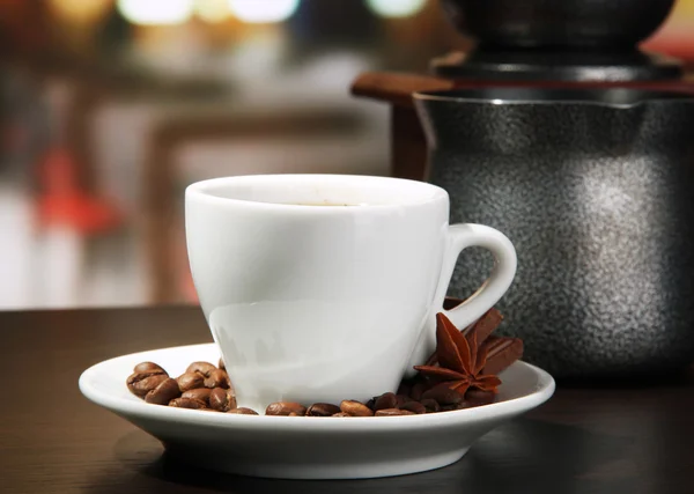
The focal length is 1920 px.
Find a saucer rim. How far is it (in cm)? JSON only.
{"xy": [294, 422], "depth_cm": 51.3}
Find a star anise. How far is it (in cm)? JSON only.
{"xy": [459, 359], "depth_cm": 57.8}
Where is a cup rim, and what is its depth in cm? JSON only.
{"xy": [333, 178], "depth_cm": 60.1}
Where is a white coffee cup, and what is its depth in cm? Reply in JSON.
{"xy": [329, 279], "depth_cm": 54.2}
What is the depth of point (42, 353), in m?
0.680
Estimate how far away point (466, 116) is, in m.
0.658
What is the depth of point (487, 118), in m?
0.652
